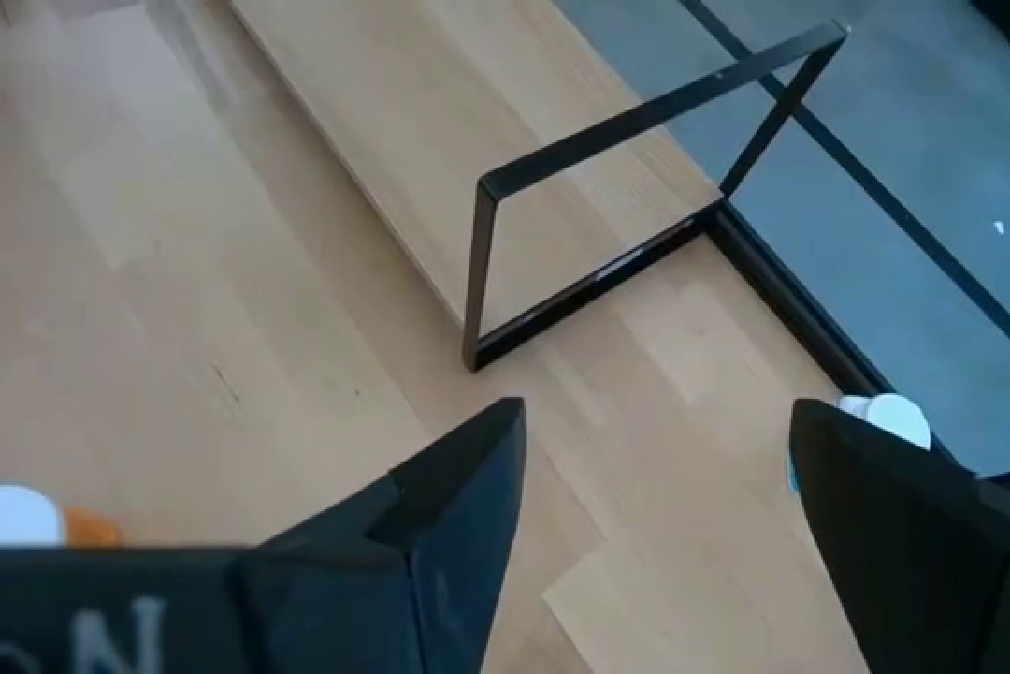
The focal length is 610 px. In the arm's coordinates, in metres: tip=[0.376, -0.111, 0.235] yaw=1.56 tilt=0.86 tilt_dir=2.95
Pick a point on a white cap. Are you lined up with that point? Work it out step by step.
White cap: at (30, 525)
Where the gripper would land if lowered straight down: (517, 579)
Gap right in the image: about -0.192 m
Gap up in the image: about 0.007 m
Image right, in the arm's axes = (cos(yaw), sin(yaw)) = (cos(1.56), sin(1.56)) = (0.011, 1.000)
Image up, in the arm's axes = (-sin(yaw), cos(yaw)) = (-1.000, 0.011)
Move = gap right * image right + gap up * image up = -0.192 * (0.011, 1.000) + 0.007 * (-1.000, 0.011) = (-0.009, -0.192) m
Goal = tip + move = (0.376, -0.111) + (-0.009, -0.192) = (0.367, -0.303) m
Length of the move = sqrt((-0.009)^2 + (-0.192)^2) = 0.192 m
Lined up (within 0.02 m)? 0.192 >= 0.02, so no
